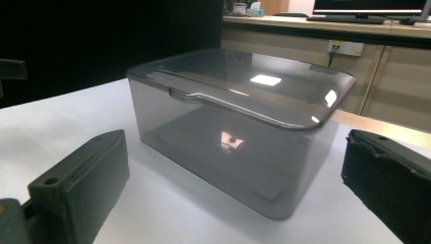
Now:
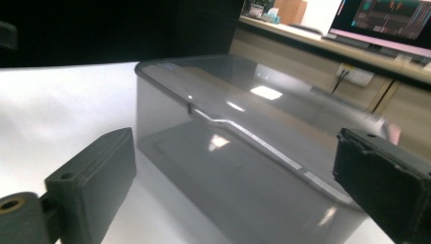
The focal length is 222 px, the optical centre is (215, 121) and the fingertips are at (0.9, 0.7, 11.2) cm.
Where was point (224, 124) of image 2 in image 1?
[198, 96]
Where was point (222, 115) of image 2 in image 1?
[198, 91]
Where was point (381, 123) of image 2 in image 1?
[350, 78]
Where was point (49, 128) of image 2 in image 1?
[66, 141]
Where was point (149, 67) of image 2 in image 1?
[137, 69]
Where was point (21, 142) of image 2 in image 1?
[46, 155]
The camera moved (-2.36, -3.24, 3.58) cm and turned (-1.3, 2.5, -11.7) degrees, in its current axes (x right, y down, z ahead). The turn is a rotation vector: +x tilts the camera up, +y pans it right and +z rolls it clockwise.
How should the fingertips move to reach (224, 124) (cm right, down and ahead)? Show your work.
Match in image 1: (198, 96)
Lens distortion: small
With the camera's turn undone = (198, 96) rotated by (1.3, -2.5, 11.7) degrees = (194, 87)
Parallax in y = 87 - 124 = -37 px
Pixels from centre = 87 - 121 = -34 px
Depth = (focal length * move down - pixels from centre * move ahead) / parallax = (222 * (-3.24) - (-34) * 3.58) / (-37) = (-719.28 - (-121.72)) / (-37) = -597.56 / (-37) = 16.2 cm
Right of the camera = (x - centre x) * depth / focal length = (224 - 215) * 16.2 / 222 = 0.7 cm
Down from the camera = (y - centre y) * depth / focal length = (124 - 121) * 16.2 / 222 = 0.2 cm
Offset = (right, down, depth) - fingertips = (0.7, 0.2, 16.2) - (0.9, 0.7, 11.2) = (-0.2, -0.5, 5.0) cm
Would the fingertips close on that exact spot? no
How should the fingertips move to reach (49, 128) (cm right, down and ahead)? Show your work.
Match in image 1: (66, 141)
Lens distortion: small
With the camera's turn undone = (66, 141) rotated by (1.3, -2.5, 11.7) degrees = (51, 104)
Parallax in y = 104 - 128 = -24 px
Pixels from centre = 104 - 121 = -17 px
Depth = (focal length * move down - pixels from centre * move ahead) / parallax = (222 * (-3.24) - (-17) * 3.58) / (-24) = (-719.28 - (-60.86)) / (-24) = -658.42 / (-24) = 27.4 cm
Right of the camera: about -20.7 cm
Down from the camera: about 0.9 cm
Offset = (right, down, depth) - fingertips = (-20.7, 0.9, 27.4) - (0.9, 0.7, 11.2) = (-21.6, 0.2, 16.2) cm
Would the fingertips close on that exact spot? no
